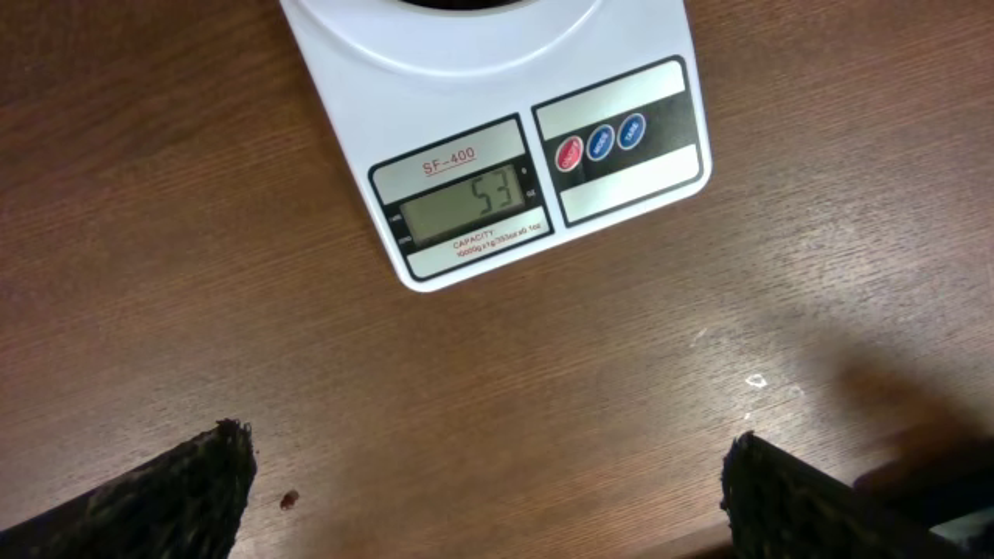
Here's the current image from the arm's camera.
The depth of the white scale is 21.0 centimeters.
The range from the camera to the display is 22.1 centimeters.
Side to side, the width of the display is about 1.8 centimeters.
